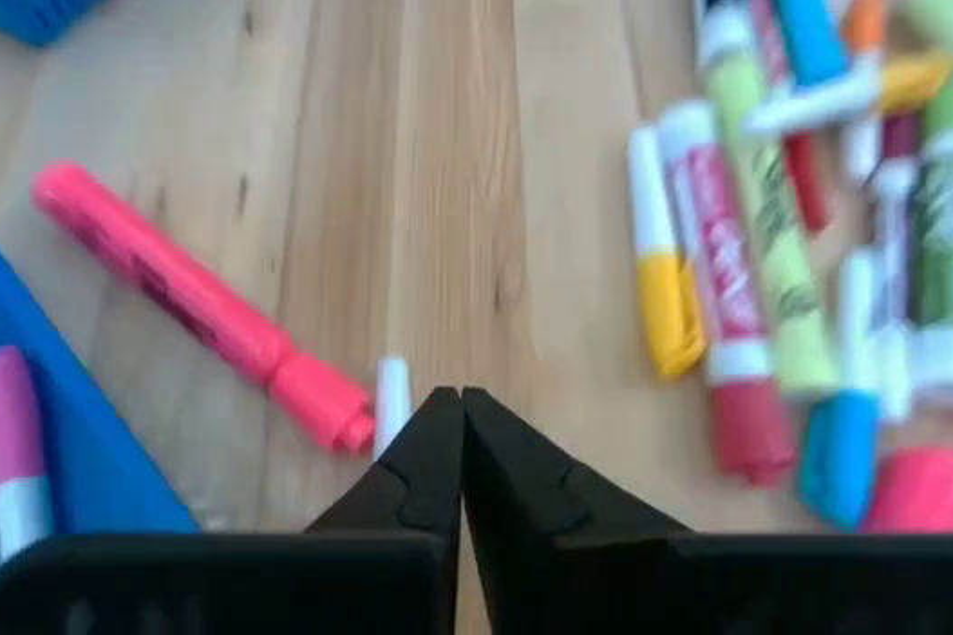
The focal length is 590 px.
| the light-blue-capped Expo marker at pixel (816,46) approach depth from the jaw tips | 13 centimeters |
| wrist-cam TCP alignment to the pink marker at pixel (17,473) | 11 centimeters left / 3 centimeters down |
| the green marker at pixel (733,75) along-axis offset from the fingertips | 11 centimeters |
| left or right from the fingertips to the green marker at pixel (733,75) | Right |
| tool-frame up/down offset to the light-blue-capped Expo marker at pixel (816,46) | 7 centimeters up |
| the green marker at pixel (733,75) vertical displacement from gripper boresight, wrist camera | 6 centimeters up |
